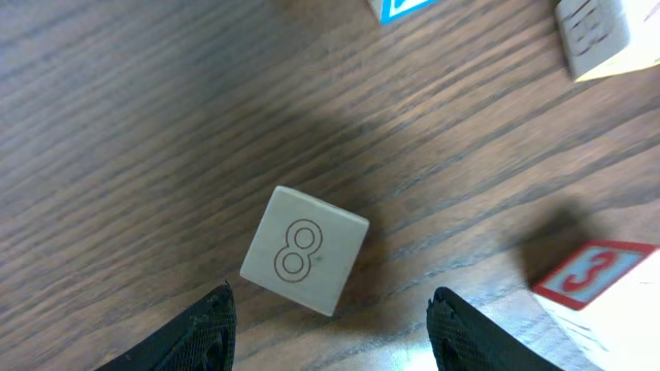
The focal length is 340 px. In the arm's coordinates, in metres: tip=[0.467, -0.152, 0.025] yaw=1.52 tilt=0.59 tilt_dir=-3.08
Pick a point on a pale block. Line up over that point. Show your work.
Pale block: at (310, 235)
Spot straight below the gripper: (329, 304)
Error right in the image ≈ -0.006 m
Error up in the image ≈ 0.020 m
Image right, in the arm's axes = (cos(yaw), sin(yaw)) = (cos(1.52), sin(1.52)) = (0.051, 0.999)
Image up, in the arm's axes = (-sin(yaw), cos(yaw)) = (-0.999, 0.051)
Move = error right × image right + error up × image up = -0.006 × (0.051, 0.999) + 0.020 × (-0.999, 0.051) = (-0.020, -0.005) m
Goal = tip + move = (0.467, -0.152) + (-0.020, -0.005) = (0.447, -0.157) m
Length of the move = √((-0.020)² + (-0.005)²) = 0.021 m
Lined up to begin with (within 0.02 m)? 0.021 ≥ 0.02, so no
